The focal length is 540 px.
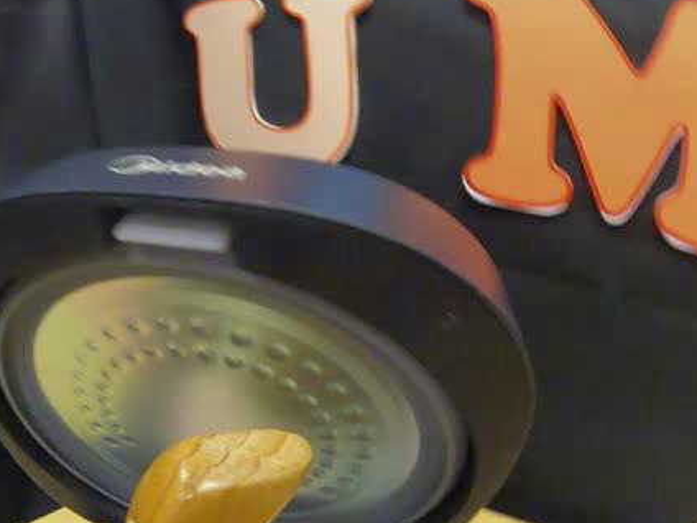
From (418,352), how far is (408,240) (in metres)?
0.032

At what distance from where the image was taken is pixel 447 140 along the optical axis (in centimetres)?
56.8

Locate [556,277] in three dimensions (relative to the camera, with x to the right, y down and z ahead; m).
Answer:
(0.230, 0.012, 0.544)

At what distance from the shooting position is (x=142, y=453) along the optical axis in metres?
0.201

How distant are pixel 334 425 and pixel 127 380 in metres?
0.080

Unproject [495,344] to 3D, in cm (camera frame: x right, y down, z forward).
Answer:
(3.6, 2.1, 12.3)

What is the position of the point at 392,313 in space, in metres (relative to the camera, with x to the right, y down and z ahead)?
(0.011, 0.013, 0.124)

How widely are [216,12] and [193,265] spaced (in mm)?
693

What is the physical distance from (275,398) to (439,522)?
8.3 cm

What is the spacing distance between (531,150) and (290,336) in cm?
46.7

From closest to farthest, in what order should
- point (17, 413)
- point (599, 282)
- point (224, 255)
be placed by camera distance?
point (224, 255) → point (17, 413) → point (599, 282)

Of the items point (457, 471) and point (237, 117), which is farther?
point (237, 117)

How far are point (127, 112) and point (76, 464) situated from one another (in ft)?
2.506

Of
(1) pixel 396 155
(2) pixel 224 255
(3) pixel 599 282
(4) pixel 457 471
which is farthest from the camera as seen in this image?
(1) pixel 396 155

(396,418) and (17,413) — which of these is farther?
(17,413)

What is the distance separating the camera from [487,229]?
1.868ft

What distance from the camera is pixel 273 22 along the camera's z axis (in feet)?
2.086

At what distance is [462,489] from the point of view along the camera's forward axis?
0.521ft

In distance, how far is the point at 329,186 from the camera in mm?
129

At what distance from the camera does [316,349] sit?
15.0cm

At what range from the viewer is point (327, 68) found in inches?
24.09

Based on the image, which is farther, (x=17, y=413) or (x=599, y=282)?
(x=599, y=282)

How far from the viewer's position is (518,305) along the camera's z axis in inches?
22.39
